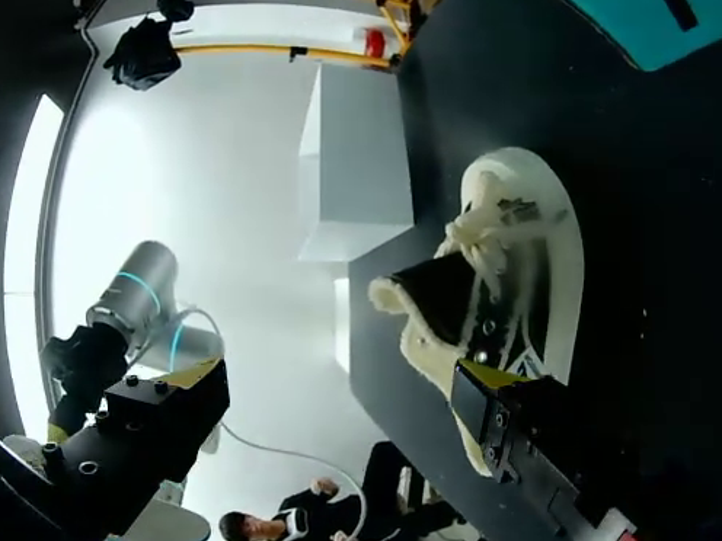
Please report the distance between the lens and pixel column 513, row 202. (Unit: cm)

I'd estimate 18.2 centimetres.

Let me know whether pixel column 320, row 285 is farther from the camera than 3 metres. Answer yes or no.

No

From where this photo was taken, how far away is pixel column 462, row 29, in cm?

27.5 centimetres from the camera.

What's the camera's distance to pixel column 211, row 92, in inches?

That's 61.0 inches.

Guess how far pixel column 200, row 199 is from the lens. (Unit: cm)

Around 152.8 centimetres.

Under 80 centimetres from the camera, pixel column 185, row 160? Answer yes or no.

No

